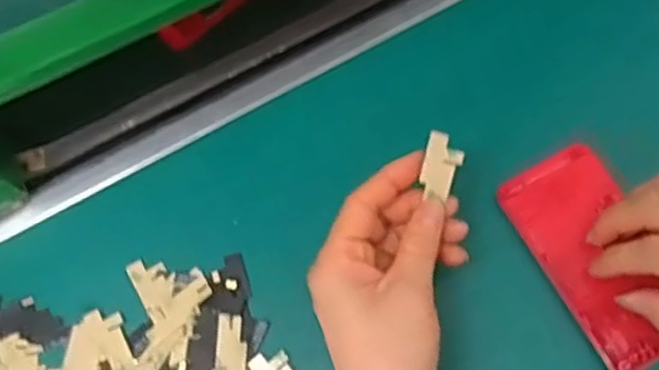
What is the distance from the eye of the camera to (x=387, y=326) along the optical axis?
315 mm

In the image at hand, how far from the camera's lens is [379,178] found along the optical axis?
344mm

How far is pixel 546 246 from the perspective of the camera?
0.37 m

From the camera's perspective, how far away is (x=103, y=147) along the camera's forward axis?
436mm

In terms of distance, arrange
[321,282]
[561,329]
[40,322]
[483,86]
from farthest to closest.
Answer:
[483,86] → [40,322] → [561,329] → [321,282]

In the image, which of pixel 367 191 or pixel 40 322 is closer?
pixel 367 191

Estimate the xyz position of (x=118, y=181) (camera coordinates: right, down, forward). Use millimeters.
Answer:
(-117, -2, 423)

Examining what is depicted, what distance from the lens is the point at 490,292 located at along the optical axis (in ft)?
1.22

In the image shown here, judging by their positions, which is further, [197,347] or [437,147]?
[197,347]

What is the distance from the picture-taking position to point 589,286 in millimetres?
361

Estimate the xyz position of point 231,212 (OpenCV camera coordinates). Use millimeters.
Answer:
(-54, 16, 410)

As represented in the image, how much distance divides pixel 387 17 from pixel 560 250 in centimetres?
17.6

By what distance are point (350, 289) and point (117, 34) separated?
0.15 m

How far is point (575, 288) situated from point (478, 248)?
56 mm

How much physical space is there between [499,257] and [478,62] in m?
0.14

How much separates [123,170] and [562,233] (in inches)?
9.89

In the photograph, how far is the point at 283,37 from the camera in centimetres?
44.7

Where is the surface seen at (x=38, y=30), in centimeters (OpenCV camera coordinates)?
(-12.4, -6.7, 33.1)

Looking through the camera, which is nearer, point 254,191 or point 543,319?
point 543,319

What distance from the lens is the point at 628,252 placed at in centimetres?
33.3

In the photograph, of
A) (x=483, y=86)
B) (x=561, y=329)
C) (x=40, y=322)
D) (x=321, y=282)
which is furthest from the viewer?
(x=483, y=86)

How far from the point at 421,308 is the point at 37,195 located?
0.24m

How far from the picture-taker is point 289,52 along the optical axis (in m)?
0.44
